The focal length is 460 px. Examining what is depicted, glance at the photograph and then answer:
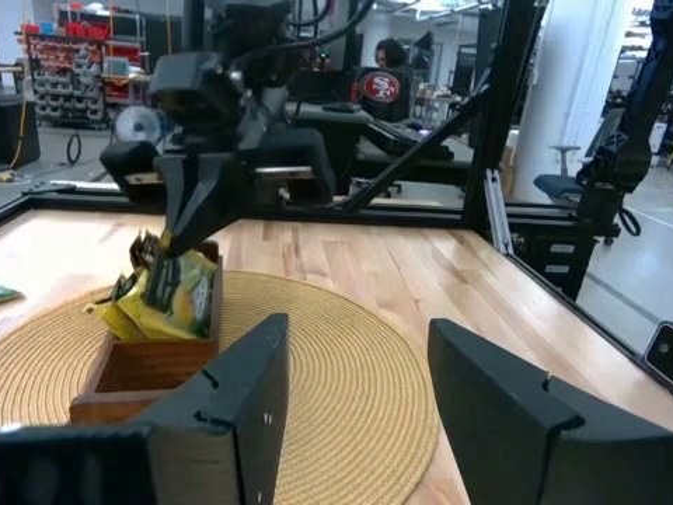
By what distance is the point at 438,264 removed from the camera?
1.828 ft

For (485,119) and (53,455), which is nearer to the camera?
(53,455)

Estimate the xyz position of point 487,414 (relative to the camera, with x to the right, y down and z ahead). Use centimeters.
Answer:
(2.6, 2.8, 7.8)

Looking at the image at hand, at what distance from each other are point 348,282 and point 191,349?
0.849ft

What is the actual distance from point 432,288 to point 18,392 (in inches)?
15.04

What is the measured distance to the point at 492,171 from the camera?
718 mm

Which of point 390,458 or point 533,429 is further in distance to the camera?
point 390,458

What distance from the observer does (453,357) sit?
91 millimetres

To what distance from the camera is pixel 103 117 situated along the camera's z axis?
144.58 inches

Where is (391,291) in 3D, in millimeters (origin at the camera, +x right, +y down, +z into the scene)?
(58, 41, 486)

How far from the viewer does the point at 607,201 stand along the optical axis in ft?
2.192

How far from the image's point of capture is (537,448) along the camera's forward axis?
6.4cm

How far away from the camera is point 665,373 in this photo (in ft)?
1.235

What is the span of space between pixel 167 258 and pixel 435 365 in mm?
226

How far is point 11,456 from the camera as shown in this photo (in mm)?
34

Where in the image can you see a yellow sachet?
[182, 292]

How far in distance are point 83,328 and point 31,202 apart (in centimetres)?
33.2
